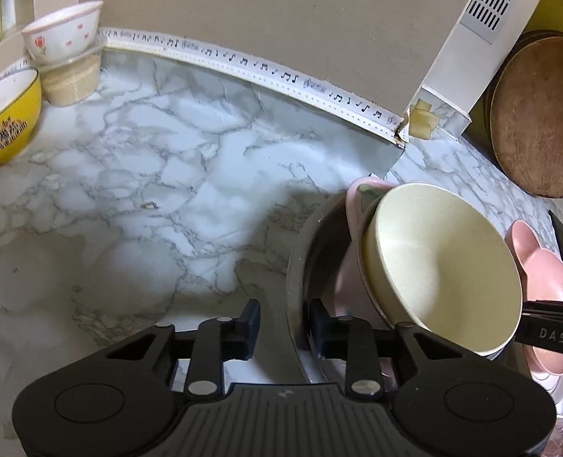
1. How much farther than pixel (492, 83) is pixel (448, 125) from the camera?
9.3 cm
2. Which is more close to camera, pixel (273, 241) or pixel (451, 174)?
pixel (273, 241)
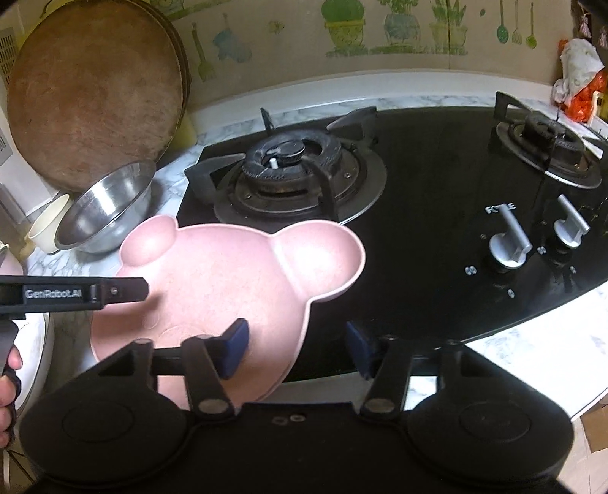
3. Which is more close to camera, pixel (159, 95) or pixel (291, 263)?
pixel (291, 263)
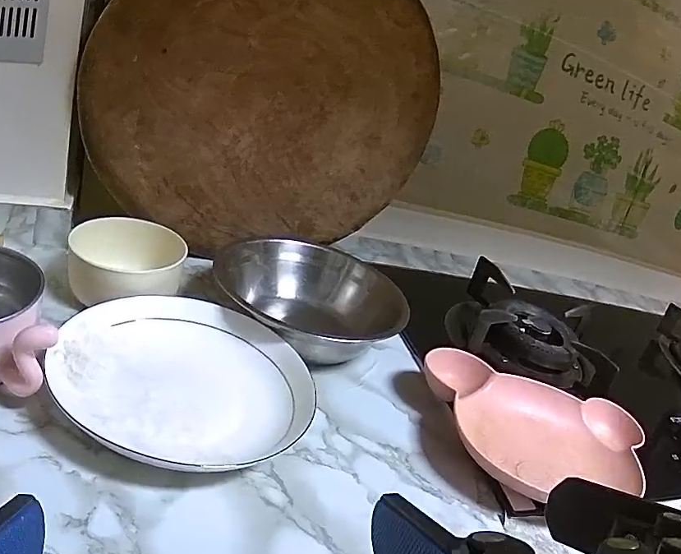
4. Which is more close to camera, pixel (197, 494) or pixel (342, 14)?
pixel (197, 494)
